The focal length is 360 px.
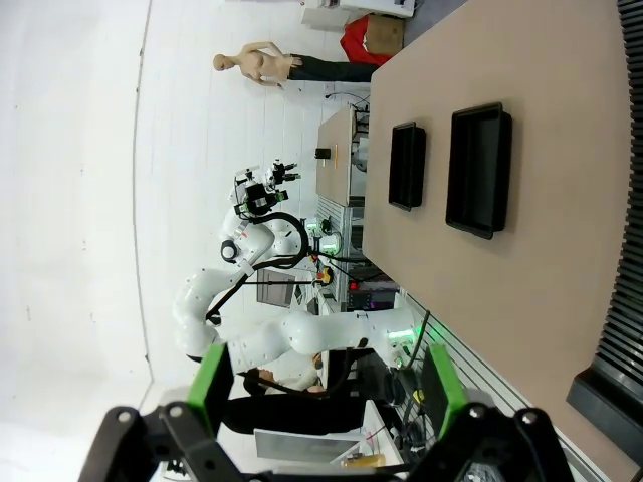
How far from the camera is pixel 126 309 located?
3.161 meters

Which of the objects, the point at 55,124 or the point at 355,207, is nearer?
the point at 355,207

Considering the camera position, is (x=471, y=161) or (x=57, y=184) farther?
(x=57, y=184)

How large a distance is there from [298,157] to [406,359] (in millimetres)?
2686

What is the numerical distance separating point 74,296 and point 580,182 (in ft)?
12.718

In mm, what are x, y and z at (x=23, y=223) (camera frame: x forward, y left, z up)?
(2698, 2992, 268)

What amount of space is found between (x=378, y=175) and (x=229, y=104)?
2.596 m

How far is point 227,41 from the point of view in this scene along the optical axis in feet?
9.770

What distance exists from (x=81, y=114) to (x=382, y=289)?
3151mm

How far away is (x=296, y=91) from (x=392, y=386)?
292.9 cm

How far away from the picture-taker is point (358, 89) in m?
3.396

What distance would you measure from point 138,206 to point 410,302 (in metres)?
2.840

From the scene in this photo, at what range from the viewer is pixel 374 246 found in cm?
106.0

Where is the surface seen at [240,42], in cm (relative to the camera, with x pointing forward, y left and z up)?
(301.5, 79.2, 200.7)

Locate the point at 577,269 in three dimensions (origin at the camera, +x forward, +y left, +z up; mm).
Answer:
(331, -285, -22)

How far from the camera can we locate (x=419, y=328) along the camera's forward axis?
3.372 ft

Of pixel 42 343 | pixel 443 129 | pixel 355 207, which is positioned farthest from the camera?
pixel 42 343

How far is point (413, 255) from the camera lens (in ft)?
2.588

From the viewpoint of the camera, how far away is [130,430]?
0.080 m

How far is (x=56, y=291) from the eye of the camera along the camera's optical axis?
291.3cm

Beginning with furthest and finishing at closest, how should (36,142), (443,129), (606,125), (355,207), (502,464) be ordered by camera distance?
(36,142), (355,207), (443,129), (606,125), (502,464)

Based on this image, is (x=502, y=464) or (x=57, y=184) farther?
(x=57, y=184)

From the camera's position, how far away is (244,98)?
10.288 ft
